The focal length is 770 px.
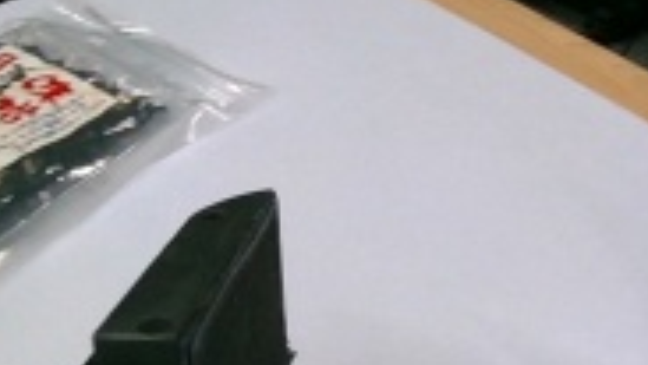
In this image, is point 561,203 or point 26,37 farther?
point 26,37

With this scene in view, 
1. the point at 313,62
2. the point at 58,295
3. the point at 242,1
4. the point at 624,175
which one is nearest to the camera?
the point at 58,295

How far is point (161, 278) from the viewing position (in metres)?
0.080

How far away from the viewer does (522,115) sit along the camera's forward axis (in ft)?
1.574

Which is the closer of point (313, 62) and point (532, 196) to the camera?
point (532, 196)

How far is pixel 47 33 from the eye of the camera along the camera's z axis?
21.45 inches

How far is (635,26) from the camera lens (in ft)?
5.640

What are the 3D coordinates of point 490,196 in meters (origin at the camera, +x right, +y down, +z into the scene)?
(0.095, 0.008, 0.428)

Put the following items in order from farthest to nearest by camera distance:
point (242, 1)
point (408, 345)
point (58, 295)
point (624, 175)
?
point (242, 1)
point (624, 175)
point (58, 295)
point (408, 345)

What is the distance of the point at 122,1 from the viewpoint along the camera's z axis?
0.606 m

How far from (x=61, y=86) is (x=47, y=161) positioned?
0.223 ft

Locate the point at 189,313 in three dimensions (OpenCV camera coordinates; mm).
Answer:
(-12, 12, 73)

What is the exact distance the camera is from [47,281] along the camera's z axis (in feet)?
1.320

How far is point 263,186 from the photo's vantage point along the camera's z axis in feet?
1.460

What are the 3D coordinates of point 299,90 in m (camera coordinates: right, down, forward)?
(-0.014, -0.060, 0.513)

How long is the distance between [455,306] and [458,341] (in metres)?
0.022

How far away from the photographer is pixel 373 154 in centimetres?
46.1

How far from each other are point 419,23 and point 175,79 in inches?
7.17

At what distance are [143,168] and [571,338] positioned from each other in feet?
0.845

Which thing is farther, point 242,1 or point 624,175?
point 242,1

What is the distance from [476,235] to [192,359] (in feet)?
1.150

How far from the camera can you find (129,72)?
0.513 m

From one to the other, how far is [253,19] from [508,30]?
0.634ft
